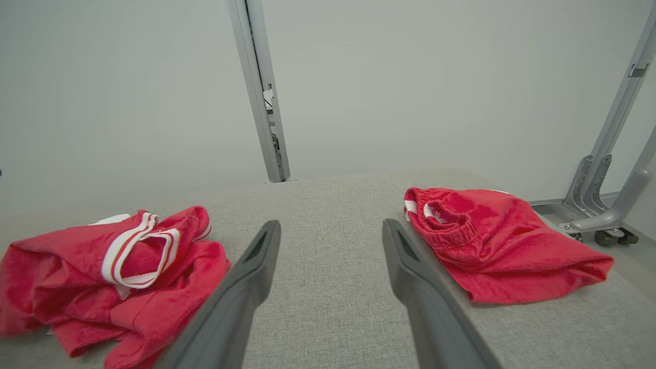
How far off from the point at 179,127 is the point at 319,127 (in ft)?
1.221

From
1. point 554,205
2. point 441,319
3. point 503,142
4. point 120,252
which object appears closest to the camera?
point 441,319

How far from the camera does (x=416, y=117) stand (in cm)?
70.0

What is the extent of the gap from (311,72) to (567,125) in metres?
0.772

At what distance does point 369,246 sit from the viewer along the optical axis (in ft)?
0.920

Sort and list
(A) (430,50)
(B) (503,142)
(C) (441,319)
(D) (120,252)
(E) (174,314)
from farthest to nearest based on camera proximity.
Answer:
(B) (503,142)
(A) (430,50)
(D) (120,252)
(E) (174,314)
(C) (441,319)

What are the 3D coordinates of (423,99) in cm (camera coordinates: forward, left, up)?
(67.5, -25.9, 28.5)

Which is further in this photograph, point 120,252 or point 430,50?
point 430,50

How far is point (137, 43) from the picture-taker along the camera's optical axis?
0.563m

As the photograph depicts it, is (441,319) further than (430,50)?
No

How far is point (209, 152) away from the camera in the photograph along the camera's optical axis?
70.9cm

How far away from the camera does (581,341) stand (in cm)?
17.9

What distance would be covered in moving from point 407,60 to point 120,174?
2.781 feet

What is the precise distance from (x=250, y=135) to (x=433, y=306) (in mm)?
704

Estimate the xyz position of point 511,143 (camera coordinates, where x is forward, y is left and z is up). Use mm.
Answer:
(754, -560, 188)

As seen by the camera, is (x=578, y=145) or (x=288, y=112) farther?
(x=578, y=145)

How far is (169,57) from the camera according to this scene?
0.583m

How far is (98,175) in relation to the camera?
71.5 centimetres

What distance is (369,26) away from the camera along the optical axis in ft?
1.918

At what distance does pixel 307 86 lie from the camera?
2.118 ft

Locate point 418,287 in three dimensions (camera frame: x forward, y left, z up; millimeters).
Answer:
(74, -27, -24)

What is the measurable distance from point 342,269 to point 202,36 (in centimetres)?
62.6
